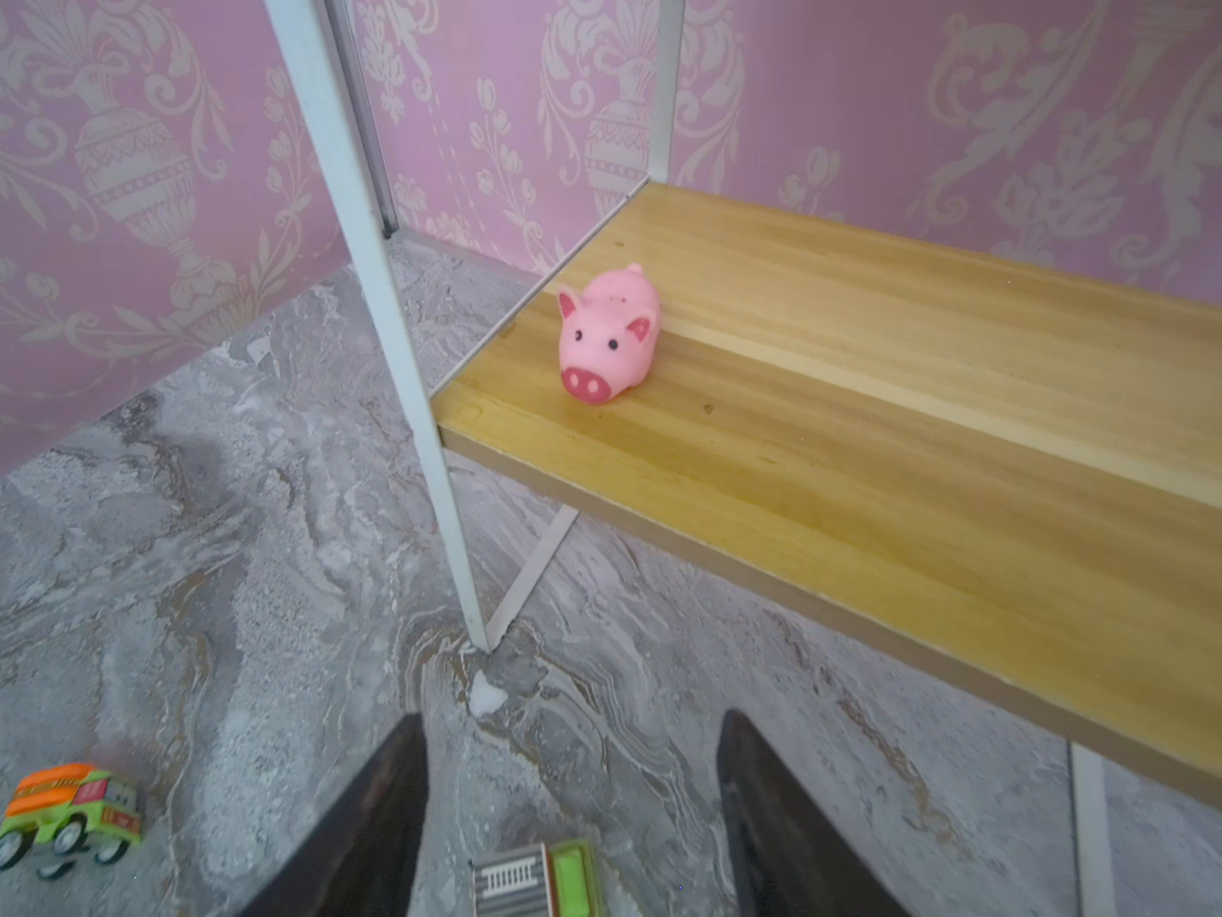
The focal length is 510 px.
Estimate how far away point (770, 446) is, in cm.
15.9
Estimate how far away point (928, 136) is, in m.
0.32
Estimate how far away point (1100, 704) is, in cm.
11.1
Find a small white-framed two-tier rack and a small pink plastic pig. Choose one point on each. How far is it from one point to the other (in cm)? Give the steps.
Small white-framed two-tier rack: at (863, 444), depth ≈ 15.9 cm
Small pink plastic pig: at (608, 338), depth ≈ 15.8 cm
Offset in the image plane ≈ 8.5 cm
Depth offset = 15.9 − 15.8 = 0.1 cm
Distance = √(offset in the image plane² + depth offset²) = √(8.5² + 0.1²) = 8.5 cm
